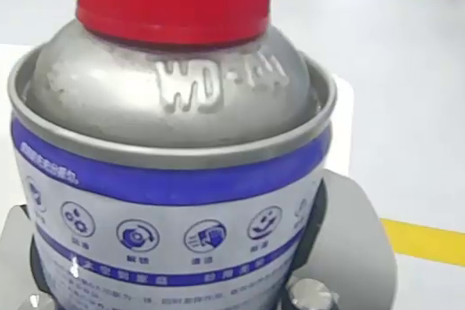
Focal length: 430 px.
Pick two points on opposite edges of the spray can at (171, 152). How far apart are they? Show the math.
Physical size ≈ 5.2 cm
Endpoints: (16, 152), (325, 152)
Size in pixels = 325 − 16 = 309 px
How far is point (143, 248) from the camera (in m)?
0.070
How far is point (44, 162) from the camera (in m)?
0.067
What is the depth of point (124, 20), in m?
0.065
